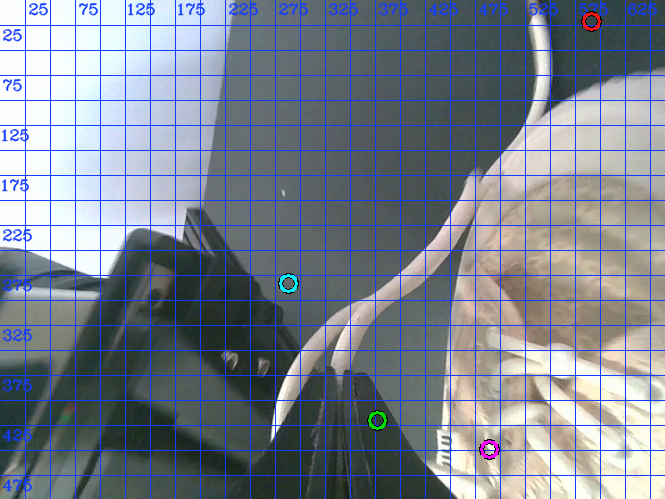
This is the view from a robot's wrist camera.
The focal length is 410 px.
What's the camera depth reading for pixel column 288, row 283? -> The distance between the lens and pixel column 288, row 283 is 37.7 centimeters.
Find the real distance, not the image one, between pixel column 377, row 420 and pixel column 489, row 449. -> A string stretched from pixel column 377, row 420 to pixel column 489, row 449 would measure 8.3 centimeters.
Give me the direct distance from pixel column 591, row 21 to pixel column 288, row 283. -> Pixel column 591, row 21 and pixel column 288, row 283 are 28.6 centimeters apart.
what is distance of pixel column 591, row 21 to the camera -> Pixel column 591, row 21 appears at a camera distance of 16.0 centimeters.
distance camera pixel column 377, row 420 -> Measured from the camera, pixel column 377, row 420 is 6.8 centimeters away.
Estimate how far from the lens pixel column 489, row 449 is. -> Pixel column 489, row 449 is at a depth of 12.9 centimeters.
